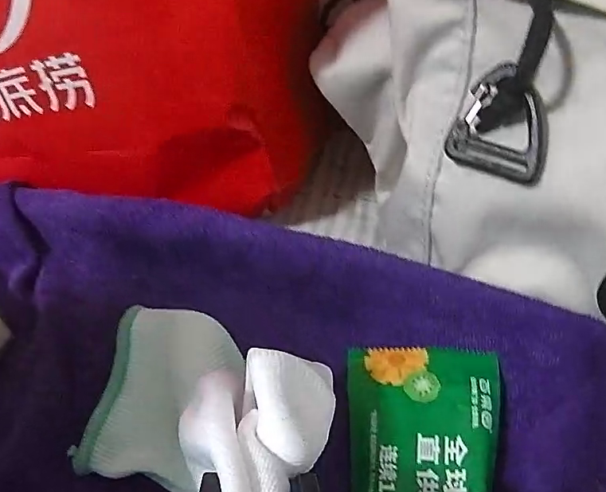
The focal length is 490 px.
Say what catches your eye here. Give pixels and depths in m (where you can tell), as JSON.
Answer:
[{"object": "purple towel", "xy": [167, 300]}, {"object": "limp white sock", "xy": [286, 411], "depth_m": 0.118}]

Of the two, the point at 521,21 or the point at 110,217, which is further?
the point at 110,217

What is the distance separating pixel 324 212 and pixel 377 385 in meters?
0.109

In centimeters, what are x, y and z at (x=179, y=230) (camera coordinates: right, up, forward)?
(-5.0, 0.7, 19.7)

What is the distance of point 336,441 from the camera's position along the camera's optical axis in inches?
6.08

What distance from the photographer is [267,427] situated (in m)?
0.114

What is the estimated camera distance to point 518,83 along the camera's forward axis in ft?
0.470

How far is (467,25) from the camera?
152mm

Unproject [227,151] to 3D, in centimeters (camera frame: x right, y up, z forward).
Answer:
(-3.1, 4.0, 20.2)

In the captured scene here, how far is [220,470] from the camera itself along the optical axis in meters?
0.105

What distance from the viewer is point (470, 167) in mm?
156

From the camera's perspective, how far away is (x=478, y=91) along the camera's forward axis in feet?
0.496

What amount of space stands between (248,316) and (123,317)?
0.056 m

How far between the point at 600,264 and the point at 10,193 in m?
0.267

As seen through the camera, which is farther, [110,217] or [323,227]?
[323,227]

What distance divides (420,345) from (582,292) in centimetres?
6.2

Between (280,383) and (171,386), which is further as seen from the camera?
(171,386)

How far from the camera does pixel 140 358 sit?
170 millimetres
